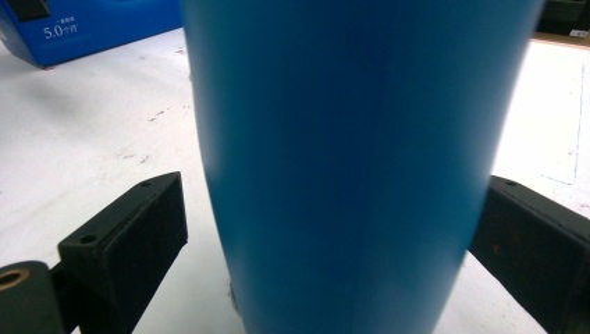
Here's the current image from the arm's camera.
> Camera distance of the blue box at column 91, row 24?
33.7 centimetres.
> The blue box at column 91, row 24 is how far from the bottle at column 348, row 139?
40.8 centimetres.
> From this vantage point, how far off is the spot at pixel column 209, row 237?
14.7 centimetres.
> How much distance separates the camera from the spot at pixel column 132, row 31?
37.7 centimetres.
